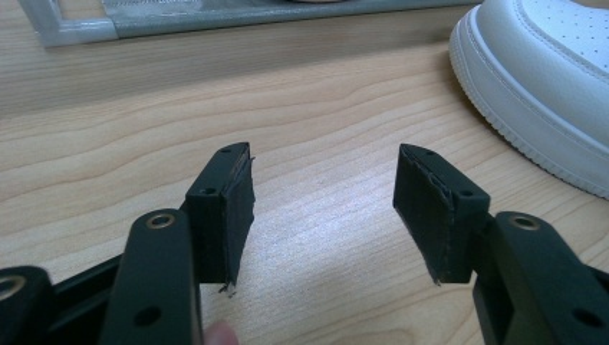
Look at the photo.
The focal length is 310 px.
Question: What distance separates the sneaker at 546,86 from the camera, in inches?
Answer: Roughly 6.8 inches.

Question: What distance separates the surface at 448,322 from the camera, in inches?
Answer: Roughly 5.1 inches.

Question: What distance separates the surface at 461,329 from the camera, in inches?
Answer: Roughly 5.1 inches.

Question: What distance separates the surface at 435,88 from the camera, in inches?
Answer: Roughly 8.4 inches.

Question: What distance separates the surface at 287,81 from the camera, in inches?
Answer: Roughly 7.3 inches.

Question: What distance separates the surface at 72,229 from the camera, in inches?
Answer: Roughly 4.7 inches.

